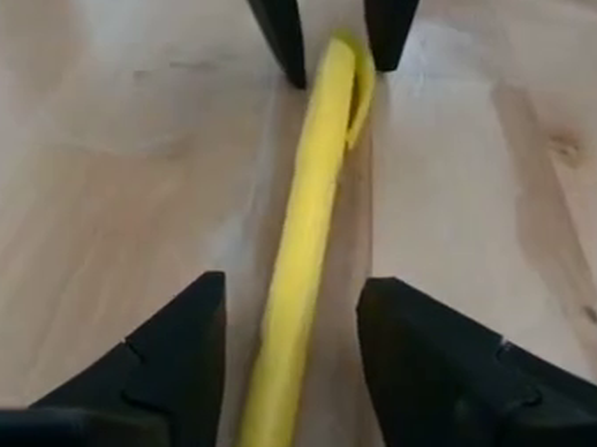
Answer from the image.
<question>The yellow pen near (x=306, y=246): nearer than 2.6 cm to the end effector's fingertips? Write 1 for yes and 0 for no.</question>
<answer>1</answer>
